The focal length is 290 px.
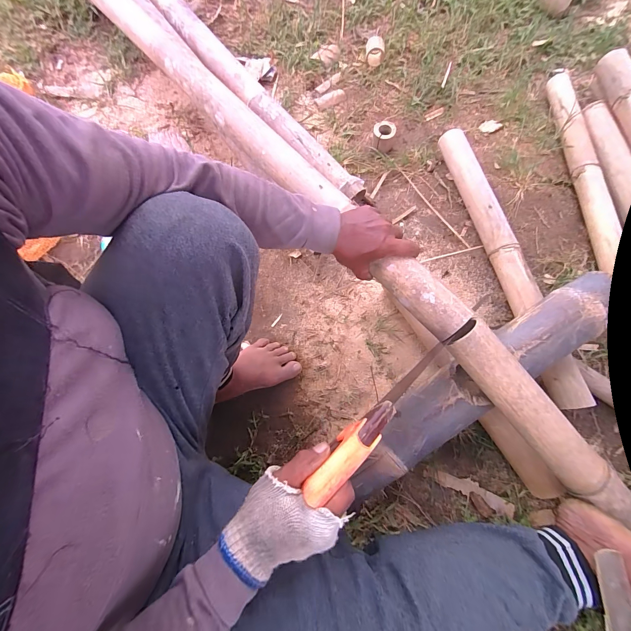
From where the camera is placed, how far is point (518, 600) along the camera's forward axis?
359 millimetres

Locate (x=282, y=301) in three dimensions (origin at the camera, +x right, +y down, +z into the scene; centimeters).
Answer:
(-7.7, -3.2, 67.8)

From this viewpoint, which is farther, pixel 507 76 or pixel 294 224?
pixel 507 76

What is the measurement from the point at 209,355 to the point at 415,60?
1205 millimetres

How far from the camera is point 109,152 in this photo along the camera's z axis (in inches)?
9.48

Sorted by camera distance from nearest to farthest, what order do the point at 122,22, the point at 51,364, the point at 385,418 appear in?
1. the point at 51,364
2. the point at 385,418
3. the point at 122,22

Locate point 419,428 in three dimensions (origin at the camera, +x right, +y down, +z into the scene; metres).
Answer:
(0.166, 0.180, 0.464)

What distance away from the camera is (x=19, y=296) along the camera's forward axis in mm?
180

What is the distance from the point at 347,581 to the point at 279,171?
59.9 centimetres

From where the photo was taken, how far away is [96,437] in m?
0.21

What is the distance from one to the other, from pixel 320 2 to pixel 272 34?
20.3 centimetres

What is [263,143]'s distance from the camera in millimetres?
525

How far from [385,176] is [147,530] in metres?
0.89

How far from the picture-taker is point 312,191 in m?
0.50

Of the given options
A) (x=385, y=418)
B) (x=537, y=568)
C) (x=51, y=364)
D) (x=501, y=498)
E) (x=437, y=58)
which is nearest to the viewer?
(x=51, y=364)

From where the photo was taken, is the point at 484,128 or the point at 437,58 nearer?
the point at 484,128

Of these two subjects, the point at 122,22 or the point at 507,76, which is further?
the point at 507,76

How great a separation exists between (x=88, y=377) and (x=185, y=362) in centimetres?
10.1

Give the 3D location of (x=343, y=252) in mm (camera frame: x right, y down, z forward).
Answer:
(42, -94, 434)

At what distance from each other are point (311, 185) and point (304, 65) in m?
0.74

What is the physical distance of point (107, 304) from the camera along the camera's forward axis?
267 millimetres

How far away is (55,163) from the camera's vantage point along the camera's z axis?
0.21m

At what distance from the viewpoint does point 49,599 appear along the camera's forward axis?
0.520 ft
